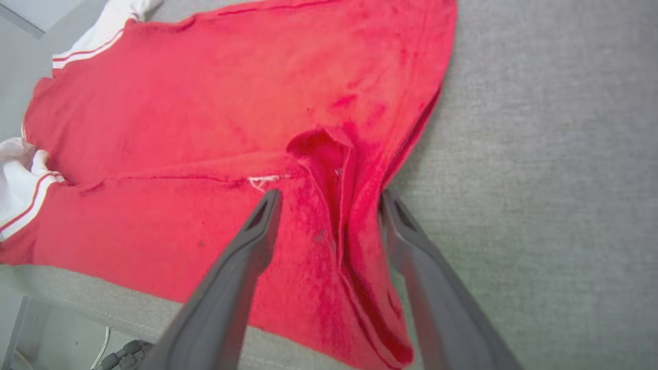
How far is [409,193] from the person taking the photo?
4.90 inches

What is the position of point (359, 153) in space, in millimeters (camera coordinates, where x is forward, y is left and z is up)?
(133, -16, 16)

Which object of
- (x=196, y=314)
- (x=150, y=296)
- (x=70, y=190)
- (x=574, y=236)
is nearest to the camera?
(x=196, y=314)

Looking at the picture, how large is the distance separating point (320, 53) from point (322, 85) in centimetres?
2.3

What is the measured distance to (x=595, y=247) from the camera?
0.319 feet

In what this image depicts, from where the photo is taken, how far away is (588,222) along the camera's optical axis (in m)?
0.10

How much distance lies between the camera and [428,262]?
0.236 ft

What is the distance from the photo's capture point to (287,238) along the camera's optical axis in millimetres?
137

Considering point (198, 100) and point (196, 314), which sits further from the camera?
point (198, 100)

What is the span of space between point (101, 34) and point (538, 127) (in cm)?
40.8

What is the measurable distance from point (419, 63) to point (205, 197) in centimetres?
15.0

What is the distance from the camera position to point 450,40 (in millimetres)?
132

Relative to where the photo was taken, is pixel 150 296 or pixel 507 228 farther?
pixel 150 296

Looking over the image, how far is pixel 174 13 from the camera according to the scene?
241mm

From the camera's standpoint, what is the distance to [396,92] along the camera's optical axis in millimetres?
138

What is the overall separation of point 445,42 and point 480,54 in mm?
19

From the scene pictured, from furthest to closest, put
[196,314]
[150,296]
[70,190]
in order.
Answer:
[70,190] > [150,296] > [196,314]

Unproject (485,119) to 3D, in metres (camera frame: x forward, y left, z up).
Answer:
(0.121, -0.076, 0.031)

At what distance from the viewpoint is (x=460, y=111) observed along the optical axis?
0.12m

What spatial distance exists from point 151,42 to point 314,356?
28.9 cm

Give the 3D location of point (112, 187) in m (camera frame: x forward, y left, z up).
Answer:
(0.189, 0.167, -0.003)

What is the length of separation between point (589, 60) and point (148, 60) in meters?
0.32

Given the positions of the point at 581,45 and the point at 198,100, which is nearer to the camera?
the point at 581,45
